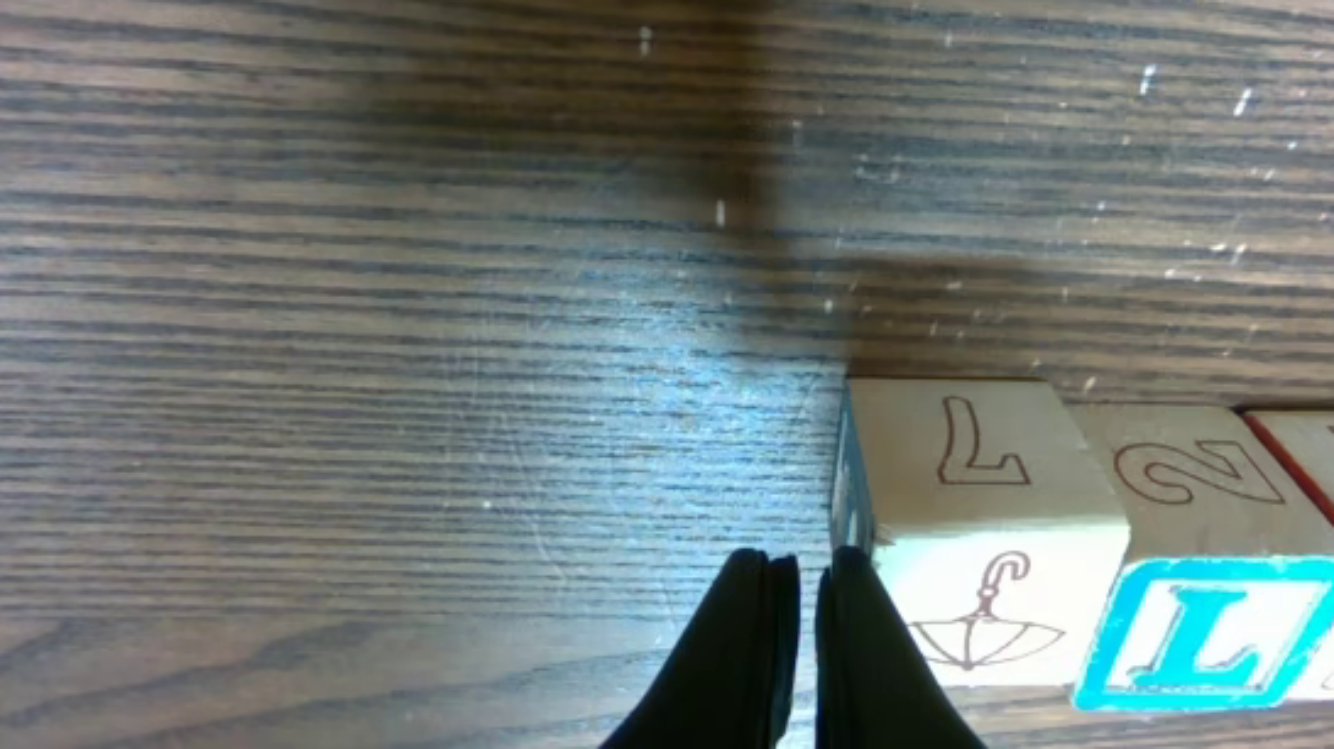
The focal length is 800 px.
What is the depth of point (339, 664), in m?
0.144
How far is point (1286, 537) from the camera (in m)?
0.099
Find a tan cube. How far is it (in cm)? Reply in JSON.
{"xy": [977, 505], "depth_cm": 9.3}
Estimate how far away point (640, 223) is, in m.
0.102
